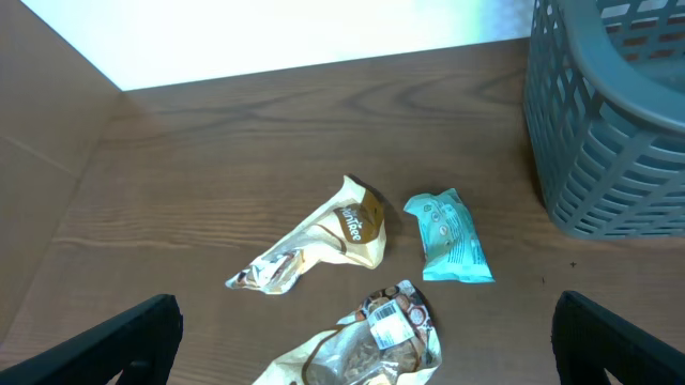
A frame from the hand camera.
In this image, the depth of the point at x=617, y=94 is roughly 17.5 centimeters.
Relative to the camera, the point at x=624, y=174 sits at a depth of 24.5 centimeters.
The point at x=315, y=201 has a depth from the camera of 50.7 centimeters.
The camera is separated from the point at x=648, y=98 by 16.8 centimeters.
